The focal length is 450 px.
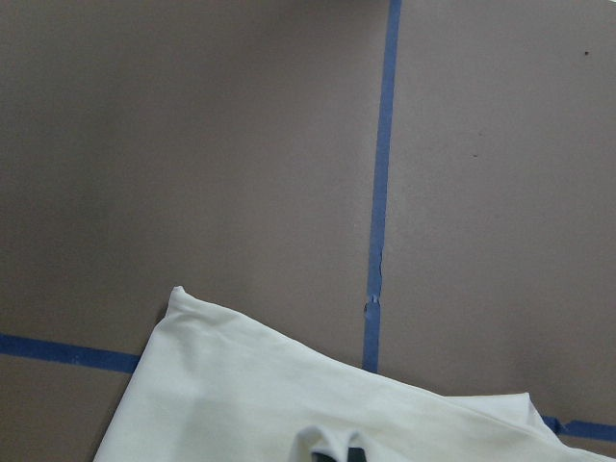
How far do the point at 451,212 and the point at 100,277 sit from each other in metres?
0.239

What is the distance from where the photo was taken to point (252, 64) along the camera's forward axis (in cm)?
33.6

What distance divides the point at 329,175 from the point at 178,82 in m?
0.127

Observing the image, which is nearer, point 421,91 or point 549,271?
point 549,271

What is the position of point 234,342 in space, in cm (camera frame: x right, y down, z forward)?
(-4.3, 6.4, 26.2)

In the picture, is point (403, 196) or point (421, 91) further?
point (421, 91)

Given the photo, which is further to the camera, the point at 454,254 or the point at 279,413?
the point at 454,254

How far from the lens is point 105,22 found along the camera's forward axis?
1.065 ft

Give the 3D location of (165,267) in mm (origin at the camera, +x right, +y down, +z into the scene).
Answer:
(-87, 20, 272)

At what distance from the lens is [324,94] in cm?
33.9

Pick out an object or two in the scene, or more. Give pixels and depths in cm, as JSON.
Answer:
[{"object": "cloth", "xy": [290, 405], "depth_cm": 25.5}]

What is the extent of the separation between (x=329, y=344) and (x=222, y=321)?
66 mm

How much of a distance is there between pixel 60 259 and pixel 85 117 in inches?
3.85

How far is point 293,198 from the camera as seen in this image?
30.5 centimetres

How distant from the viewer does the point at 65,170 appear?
0.925ft

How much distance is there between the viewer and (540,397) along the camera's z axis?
0.959ft

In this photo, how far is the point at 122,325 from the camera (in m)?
0.257

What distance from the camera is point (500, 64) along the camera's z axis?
38.5 cm
